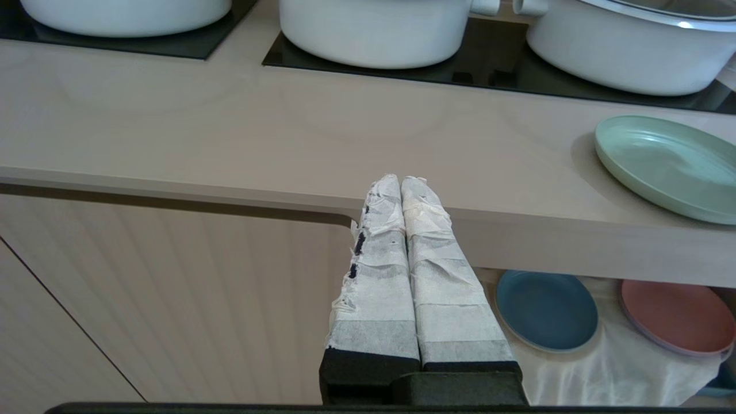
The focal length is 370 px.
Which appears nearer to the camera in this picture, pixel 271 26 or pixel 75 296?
pixel 75 296

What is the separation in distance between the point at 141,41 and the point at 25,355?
53.7cm

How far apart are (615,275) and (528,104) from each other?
0.26 metres

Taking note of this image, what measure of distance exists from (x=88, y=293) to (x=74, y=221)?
5.52 inches

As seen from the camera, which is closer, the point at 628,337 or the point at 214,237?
the point at 214,237

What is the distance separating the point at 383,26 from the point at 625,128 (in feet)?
1.17

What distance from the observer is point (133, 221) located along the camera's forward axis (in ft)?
1.26

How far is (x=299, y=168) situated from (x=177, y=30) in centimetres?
38.7

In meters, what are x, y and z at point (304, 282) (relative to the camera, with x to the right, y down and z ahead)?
(-0.077, 0.084, 0.441)

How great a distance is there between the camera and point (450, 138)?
0.46 metres

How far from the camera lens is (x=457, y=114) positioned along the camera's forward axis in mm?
502

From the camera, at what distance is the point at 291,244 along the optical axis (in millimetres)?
398

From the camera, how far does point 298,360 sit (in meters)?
0.58

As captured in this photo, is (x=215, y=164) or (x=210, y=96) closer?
(x=215, y=164)

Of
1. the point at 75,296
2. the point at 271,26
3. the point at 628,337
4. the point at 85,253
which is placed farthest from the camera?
the point at 628,337

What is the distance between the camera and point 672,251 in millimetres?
408

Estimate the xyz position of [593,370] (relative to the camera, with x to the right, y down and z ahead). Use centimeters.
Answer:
(42.1, 30.3, 70.4)

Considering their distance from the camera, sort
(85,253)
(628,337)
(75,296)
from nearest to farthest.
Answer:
(85,253), (75,296), (628,337)

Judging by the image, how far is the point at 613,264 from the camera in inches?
16.75

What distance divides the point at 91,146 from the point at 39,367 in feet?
1.64

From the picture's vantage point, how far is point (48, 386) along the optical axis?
2.264 ft

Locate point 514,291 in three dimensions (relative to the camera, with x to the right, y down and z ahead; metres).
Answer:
(0.299, 0.167, 0.775)

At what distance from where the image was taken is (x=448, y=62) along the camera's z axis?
0.62 metres
